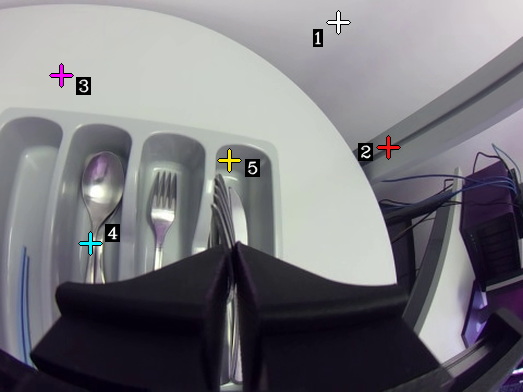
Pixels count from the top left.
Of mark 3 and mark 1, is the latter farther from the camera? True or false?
true
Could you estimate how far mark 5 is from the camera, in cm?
25.1 centimeters
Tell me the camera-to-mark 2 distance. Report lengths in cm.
36.9 centimeters
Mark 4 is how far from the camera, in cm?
18.8 centimeters
